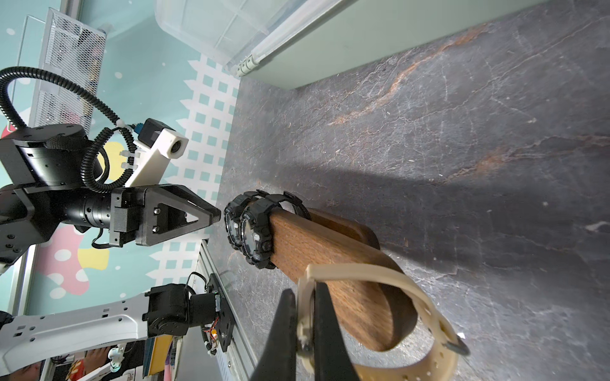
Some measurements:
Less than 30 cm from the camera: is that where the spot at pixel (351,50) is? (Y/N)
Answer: Y.
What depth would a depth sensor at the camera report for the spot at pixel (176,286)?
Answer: 47.6 cm.
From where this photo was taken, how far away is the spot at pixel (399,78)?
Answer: 21.9 cm.
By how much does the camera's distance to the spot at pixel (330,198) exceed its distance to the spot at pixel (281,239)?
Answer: 8.0 cm.
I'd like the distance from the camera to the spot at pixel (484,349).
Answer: 13.8 cm.
